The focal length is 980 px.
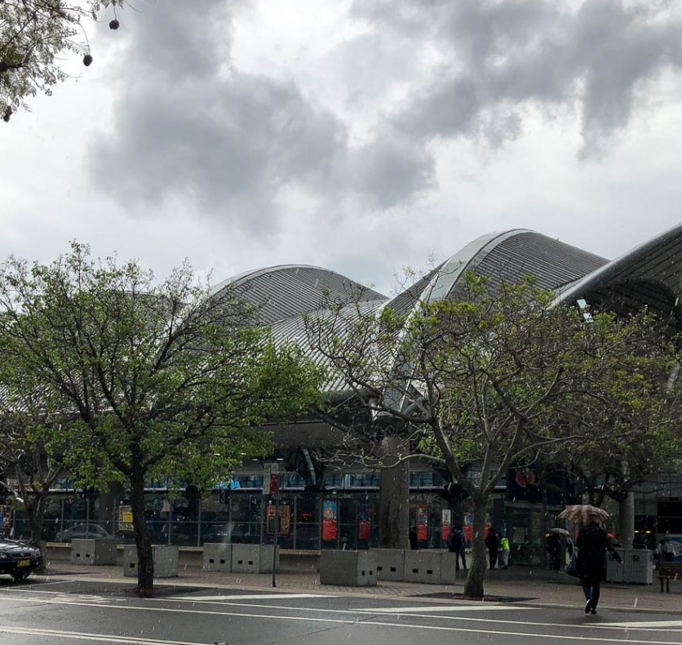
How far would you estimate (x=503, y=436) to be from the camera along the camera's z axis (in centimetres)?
2700

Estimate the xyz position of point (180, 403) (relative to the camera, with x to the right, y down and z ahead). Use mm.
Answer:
(-3694, 1871, 22595)

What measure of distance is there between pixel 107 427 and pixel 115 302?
288cm

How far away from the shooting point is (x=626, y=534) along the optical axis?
37.7 meters

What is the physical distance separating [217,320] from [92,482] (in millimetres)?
4712

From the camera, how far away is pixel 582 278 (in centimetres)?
3824

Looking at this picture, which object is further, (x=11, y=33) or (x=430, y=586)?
(x=430, y=586)

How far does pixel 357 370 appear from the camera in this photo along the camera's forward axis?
22.6 meters

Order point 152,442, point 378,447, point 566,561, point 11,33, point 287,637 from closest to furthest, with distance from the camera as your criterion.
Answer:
point 11,33 < point 287,637 < point 152,442 < point 378,447 < point 566,561

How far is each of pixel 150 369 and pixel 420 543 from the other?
1587cm

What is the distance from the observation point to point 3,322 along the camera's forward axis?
22.9 m

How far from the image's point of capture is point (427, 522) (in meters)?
34.5

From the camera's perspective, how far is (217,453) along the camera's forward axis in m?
24.0

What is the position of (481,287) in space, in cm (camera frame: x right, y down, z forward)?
(324, -80, 2276)

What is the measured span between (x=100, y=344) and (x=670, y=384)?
20.1m

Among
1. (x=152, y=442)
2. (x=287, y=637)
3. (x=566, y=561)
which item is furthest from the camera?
(x=566, y=561)

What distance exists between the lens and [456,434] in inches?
949

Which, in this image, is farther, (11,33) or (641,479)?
(641,479)

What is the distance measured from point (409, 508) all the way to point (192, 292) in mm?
12574

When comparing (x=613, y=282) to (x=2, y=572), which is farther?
(x=613, y=282)

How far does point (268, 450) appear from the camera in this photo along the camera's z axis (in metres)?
24.8

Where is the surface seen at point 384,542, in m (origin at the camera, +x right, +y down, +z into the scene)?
(1.34, 6.77, 30.40)

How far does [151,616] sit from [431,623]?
448 centimetres
